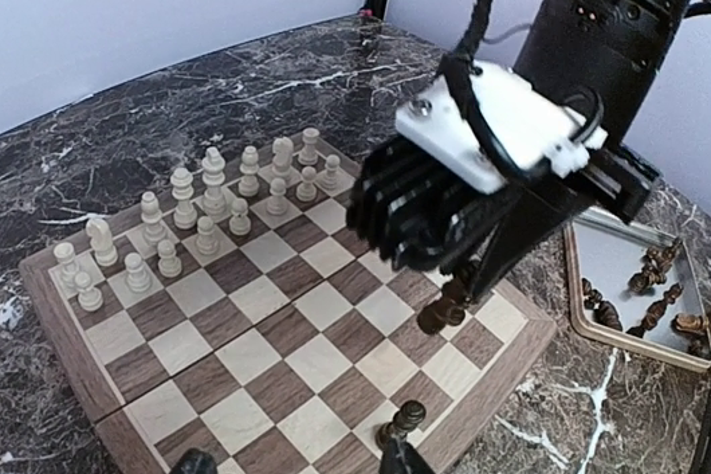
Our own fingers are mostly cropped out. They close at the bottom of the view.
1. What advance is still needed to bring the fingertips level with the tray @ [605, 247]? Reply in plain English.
Counting only the direction the gripper points, the tray @ [605, 247] is ahead of the jaw tips by 0.289 metres.
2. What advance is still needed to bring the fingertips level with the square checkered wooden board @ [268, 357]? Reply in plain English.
Counting only the direction the gripper points, the square checkered wooden board @ [268, 357] is ahead of the jaw tips by 0.150 metres.
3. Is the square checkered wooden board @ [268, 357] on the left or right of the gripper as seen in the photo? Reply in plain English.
The lateral correction needed for the square checkered wooden board @ [268, 357] is to the left.
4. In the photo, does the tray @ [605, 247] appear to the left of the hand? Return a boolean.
false
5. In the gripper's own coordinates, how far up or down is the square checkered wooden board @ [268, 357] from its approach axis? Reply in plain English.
The TCP, moving up or down in the gripper's own frame to center on the square checkered wooden board @ [268, 357], needs to go 0.096 metres down.
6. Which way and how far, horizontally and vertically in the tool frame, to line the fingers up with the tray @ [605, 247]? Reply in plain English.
The sideways and vertical offset from the gripper's axis to the tray @ [605, 247] is 0.319 metres right and 0.097 metres down.
